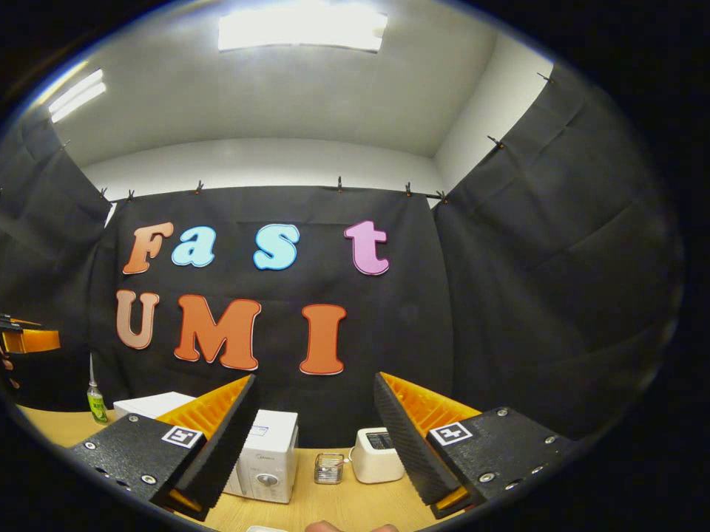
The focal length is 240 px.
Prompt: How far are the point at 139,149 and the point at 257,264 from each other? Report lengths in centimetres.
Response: 276.3 cm

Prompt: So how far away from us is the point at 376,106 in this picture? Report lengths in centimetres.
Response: 171.1 cm

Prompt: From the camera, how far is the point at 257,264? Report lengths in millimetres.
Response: 866 mm

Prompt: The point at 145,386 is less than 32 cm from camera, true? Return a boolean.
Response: false

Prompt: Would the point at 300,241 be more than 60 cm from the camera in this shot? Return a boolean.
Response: true

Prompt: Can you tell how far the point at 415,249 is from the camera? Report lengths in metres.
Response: 1.037 m

